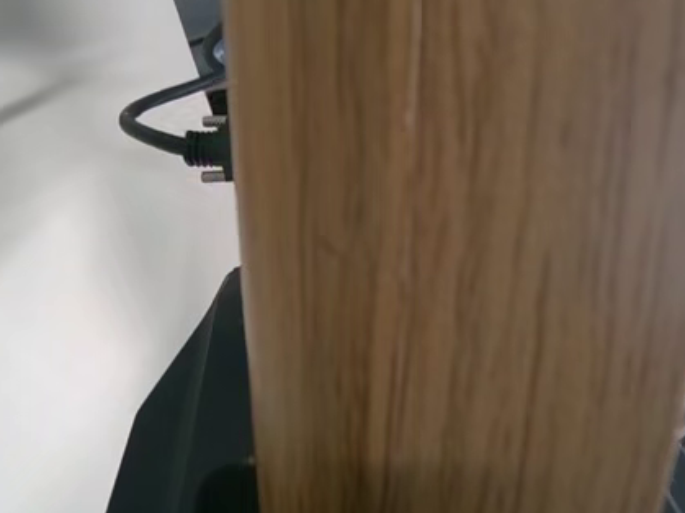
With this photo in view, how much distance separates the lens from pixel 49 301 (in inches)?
9.00

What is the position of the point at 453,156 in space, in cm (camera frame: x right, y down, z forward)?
(0.7, -0.7, 4.3)

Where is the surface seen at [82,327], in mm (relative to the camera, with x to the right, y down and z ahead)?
(-100, 27, 245)

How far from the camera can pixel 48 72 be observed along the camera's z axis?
25.9 cm

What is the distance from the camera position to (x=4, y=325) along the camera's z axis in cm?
20.4

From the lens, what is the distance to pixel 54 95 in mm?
261

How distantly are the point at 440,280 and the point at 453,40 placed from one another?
0.056 ft

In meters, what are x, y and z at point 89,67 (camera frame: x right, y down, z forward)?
(-0.120, -0.090, 0.295)

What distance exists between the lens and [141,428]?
6.7 cm

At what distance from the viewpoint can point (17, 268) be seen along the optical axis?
216 mm

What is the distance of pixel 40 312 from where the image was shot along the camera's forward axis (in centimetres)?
22.2

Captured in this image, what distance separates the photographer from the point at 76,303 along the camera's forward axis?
0.799ft

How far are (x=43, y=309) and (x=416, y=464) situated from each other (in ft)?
0.668

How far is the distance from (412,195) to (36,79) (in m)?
0.252

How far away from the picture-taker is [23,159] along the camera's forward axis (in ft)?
0.758

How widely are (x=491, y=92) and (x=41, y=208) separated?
9.06 inches
